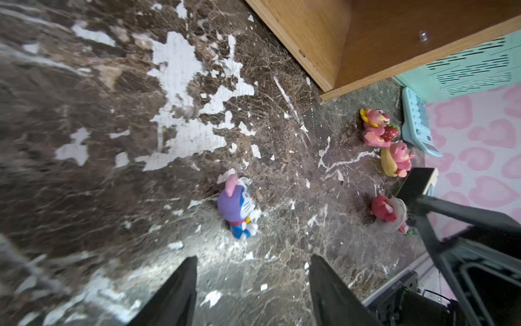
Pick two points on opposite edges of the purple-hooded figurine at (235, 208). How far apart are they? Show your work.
Physical size ≈ 2.6 cm
Opposite edges: (223, 216), (251, 199)
Size in pixels = √((251 − 223)² + (216 − 199)²) = 33 px
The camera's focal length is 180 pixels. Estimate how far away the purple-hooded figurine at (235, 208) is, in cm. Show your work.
Depth = focal length × physical size / size in pixels = 180 × 2.6 / 33 = 14.2 cm
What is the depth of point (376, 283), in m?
0.32
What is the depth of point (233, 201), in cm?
14.0
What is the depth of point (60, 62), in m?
0.11
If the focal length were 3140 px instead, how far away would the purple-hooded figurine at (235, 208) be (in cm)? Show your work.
Depth = focal length × physical size / size in pixels = 3140 × 2.6 / 33 = 247.4 cm
